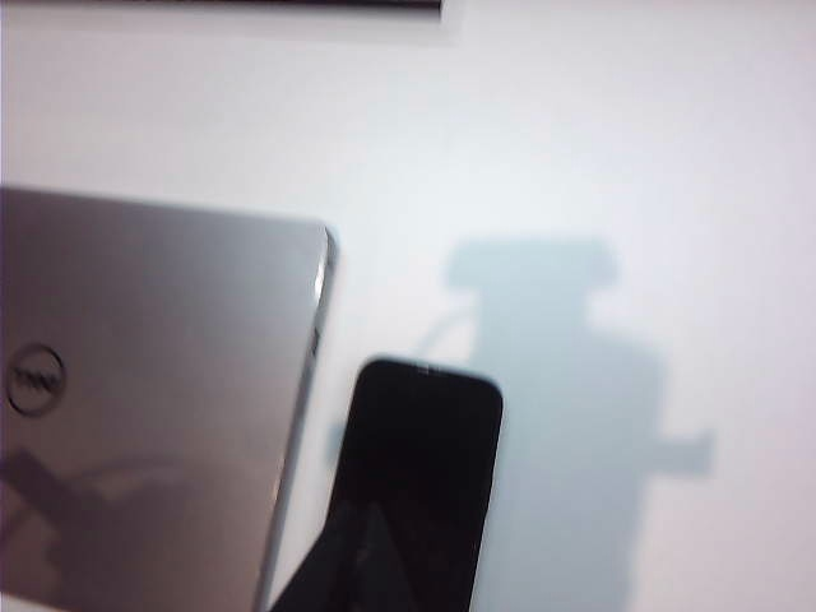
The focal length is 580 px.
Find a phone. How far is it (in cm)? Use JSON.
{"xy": [417, 453], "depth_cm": 29.6}
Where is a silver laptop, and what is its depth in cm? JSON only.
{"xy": [162, 325], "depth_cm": 33.4}
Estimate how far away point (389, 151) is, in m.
0.34
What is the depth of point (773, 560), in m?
0.27
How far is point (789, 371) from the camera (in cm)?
28.3
